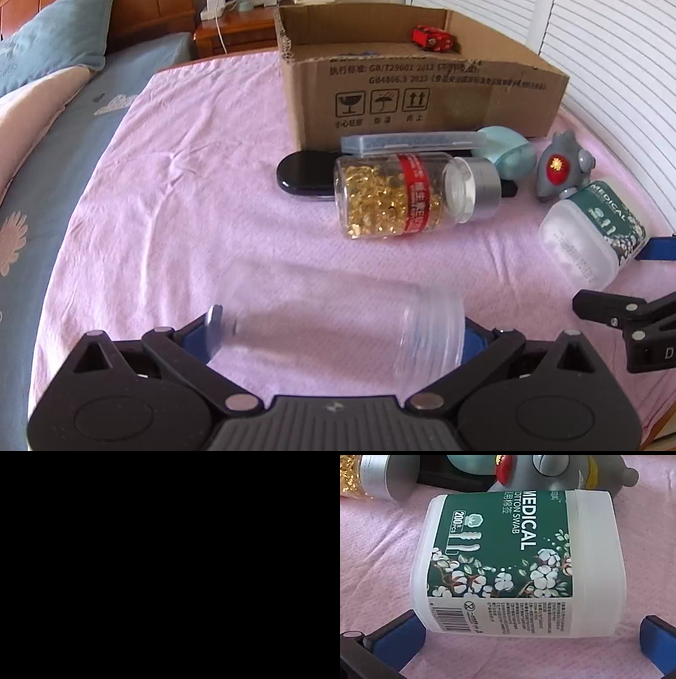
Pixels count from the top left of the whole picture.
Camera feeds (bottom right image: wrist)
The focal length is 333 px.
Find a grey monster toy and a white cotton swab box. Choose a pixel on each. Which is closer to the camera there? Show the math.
Grey monster toy: at (545, 457), depth ≈ 15.8 cm
White cotton swab box: at (518, 560), depth ≈ 12.7 cm
Compare the depths: 12.7 < 15.8
Closer to the camera: white cotton swab box
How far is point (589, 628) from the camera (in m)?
0.127
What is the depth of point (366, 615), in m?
0.154
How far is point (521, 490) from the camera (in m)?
0.169
